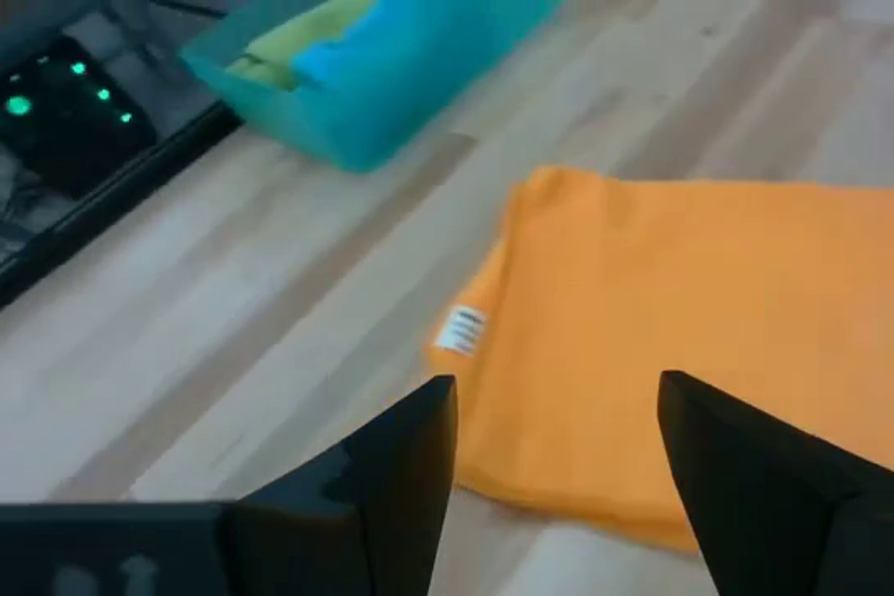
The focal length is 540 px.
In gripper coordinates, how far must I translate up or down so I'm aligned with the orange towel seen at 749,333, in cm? down: 2.6 cm
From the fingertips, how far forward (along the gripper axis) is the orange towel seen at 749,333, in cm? 9.4 cm
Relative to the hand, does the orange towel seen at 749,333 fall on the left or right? right
